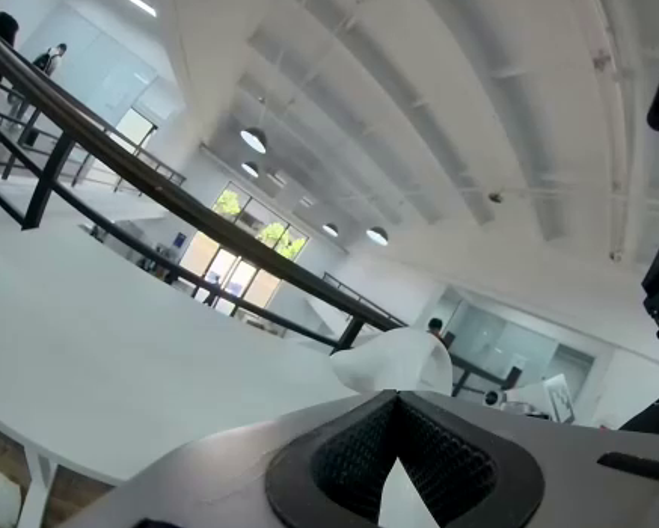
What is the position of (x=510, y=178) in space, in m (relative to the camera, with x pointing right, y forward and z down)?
(2.849, 2.856, -1.490)

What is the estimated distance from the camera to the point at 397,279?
5962mm

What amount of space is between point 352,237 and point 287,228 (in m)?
2.149

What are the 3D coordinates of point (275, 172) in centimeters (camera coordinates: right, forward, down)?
(-170.7, 689.4, -274.6)

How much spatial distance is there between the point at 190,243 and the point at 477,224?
7.507 metres

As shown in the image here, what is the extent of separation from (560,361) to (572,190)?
3872 millimetres

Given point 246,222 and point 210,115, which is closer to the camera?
point 210,115

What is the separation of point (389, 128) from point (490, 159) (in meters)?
1.966

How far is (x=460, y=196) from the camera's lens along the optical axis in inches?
156.31

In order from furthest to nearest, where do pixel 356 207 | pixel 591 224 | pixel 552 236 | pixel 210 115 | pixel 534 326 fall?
pixel 356 207 > pixel 210 115 > pixel 534 326 > pixel 552 236 > pixel 591 224

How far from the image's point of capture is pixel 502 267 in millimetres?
3687

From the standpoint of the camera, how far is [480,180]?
350.9 cm

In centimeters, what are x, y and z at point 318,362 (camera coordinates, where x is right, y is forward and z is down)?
(-6.1, 98.7, 44.2)

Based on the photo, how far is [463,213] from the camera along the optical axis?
4553 mm

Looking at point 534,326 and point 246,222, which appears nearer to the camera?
point 534,326

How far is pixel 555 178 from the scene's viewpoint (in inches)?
84.92

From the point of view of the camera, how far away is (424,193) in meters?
4.878

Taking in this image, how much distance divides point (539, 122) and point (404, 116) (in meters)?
2.063

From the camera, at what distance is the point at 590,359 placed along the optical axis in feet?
8.340

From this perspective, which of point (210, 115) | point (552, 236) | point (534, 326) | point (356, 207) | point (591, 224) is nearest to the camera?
point (591, 224)

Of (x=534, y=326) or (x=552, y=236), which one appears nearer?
(x=552, y=236)

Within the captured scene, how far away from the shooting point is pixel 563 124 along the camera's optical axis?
154.7 cm

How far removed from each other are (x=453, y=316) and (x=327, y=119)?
5.631 metres
